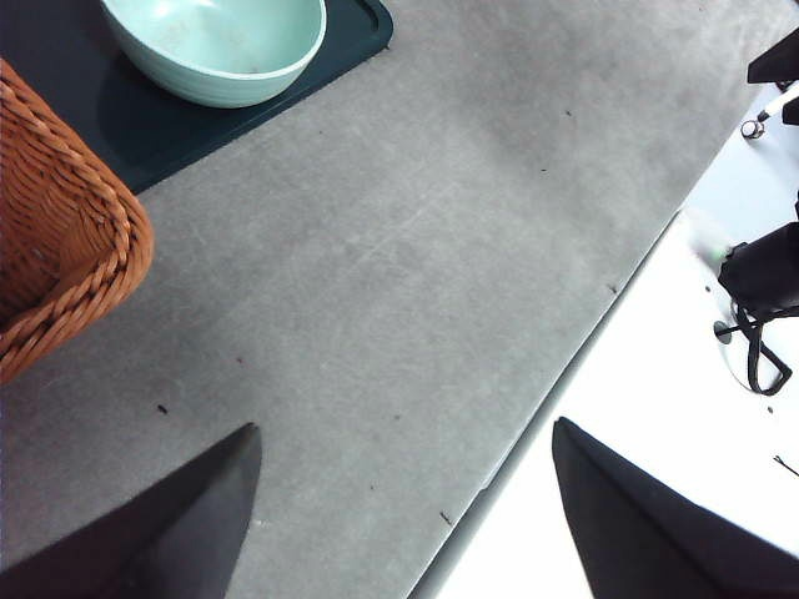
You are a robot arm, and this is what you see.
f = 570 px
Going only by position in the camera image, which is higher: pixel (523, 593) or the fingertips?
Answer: The fingertips.
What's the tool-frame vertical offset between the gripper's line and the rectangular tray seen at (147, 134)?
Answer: Up: 4.7 centimetres.
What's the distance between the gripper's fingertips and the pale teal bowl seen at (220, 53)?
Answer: Around 32.3 centimetres.
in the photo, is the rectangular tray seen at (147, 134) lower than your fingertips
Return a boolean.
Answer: False.
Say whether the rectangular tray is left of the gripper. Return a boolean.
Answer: True
